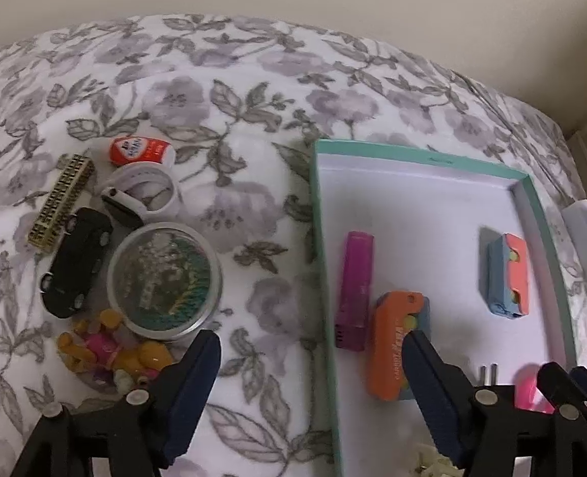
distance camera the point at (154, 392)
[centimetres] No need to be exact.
Approx. 7 centimetres.

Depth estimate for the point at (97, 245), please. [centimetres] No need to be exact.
Approx. 17 centimetres.

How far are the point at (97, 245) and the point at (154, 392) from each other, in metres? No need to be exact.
Approx. 0.14 metres.

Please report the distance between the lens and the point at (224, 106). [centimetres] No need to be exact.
Approx. 26 centimetres.

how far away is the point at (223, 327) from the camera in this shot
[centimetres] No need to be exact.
Approx. 19 centimetres.

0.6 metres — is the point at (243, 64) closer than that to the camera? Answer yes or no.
Yes.

